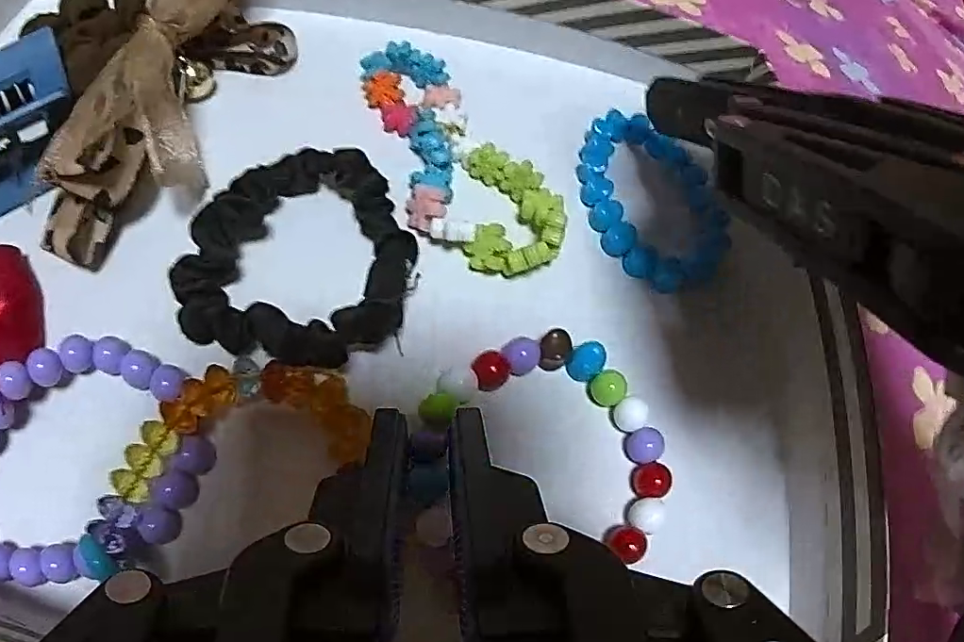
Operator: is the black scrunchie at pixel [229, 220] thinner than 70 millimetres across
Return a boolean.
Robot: true
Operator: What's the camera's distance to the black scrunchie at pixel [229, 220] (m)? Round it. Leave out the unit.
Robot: 0.15
